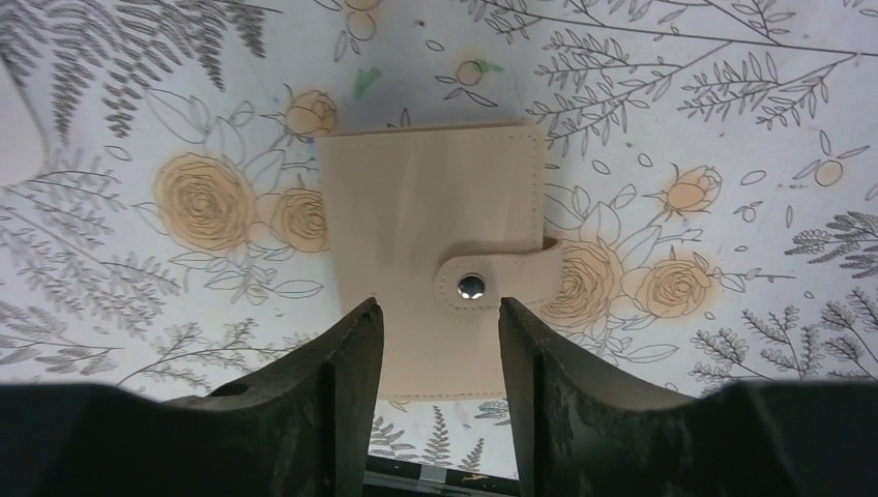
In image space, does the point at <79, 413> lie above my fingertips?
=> no
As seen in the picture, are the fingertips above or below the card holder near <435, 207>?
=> below
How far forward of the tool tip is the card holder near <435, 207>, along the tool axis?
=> 0.026m
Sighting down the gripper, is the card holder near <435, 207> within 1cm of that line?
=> no
